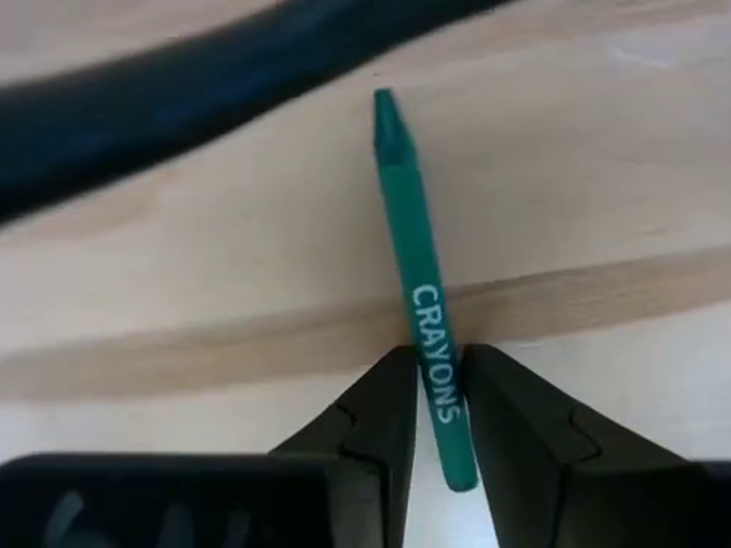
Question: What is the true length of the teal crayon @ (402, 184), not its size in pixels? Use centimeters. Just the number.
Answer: 8

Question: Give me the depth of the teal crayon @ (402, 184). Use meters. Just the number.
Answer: 0.09

